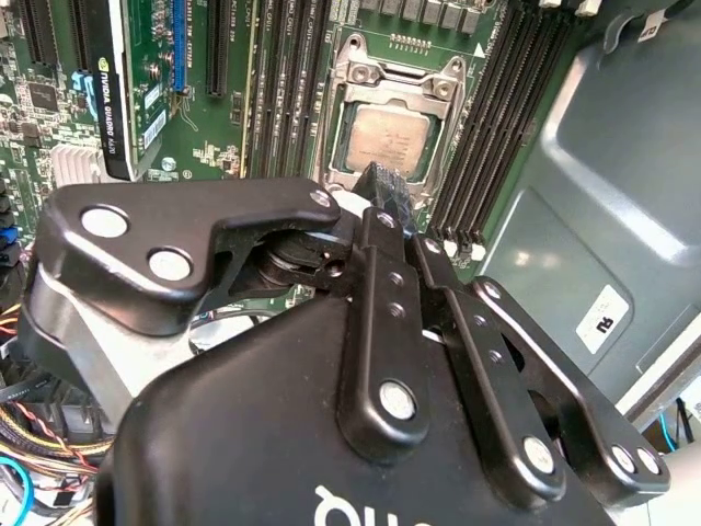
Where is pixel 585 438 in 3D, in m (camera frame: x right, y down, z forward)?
(0.052, 0.039, 0.095)

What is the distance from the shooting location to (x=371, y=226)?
0.122 meters

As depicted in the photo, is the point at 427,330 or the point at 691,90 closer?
the point at 427,330

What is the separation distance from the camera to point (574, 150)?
0.789ft

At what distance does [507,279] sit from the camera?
0.286 metres

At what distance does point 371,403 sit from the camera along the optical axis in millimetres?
65

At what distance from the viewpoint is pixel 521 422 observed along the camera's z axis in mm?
77

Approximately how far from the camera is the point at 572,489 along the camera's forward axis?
3.12 inches

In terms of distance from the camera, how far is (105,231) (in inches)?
2.86

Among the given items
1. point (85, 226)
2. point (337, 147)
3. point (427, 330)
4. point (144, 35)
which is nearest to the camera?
point (85, 226)

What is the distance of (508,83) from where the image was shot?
243 millimetres

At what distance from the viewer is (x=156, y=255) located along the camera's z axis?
75 millimetres

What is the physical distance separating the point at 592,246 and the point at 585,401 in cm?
13.6

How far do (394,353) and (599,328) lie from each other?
0.169 meters

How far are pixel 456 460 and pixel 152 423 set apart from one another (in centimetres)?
4.9

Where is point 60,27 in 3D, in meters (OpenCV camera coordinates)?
(-0.140, -0.114, 0.209)

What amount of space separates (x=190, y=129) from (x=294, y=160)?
0.061 meters

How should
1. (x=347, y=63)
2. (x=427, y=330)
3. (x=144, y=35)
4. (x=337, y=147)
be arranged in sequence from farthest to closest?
(x=337, y=147)
(x=347, y=63)
(x=144, y=35)
(x=427, y=330)

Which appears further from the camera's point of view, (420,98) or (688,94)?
(420,98)

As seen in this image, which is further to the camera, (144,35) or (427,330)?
(144,35)

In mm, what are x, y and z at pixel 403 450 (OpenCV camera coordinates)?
(8, 28, 65)

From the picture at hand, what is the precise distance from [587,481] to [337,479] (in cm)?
6.2

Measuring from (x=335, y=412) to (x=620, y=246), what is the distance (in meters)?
0.181
